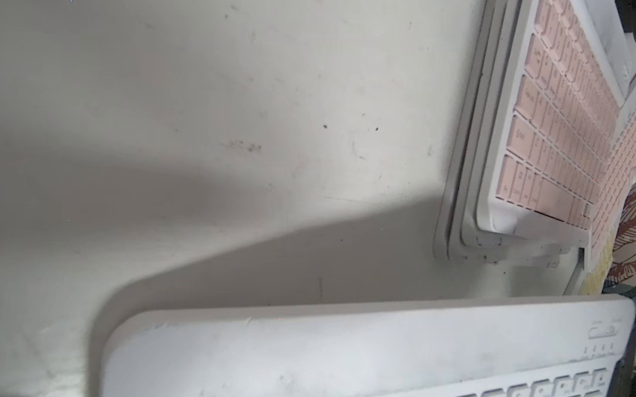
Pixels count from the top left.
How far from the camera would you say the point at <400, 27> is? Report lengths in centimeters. 15.2 cm.
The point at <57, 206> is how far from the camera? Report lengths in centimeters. 7.5 cm.
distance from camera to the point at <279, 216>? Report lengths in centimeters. 12.1 cm.
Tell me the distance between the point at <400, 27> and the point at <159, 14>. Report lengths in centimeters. 9.4 cm.
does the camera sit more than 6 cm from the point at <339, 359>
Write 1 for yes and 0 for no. 1
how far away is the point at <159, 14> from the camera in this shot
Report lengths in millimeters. 86 mm.
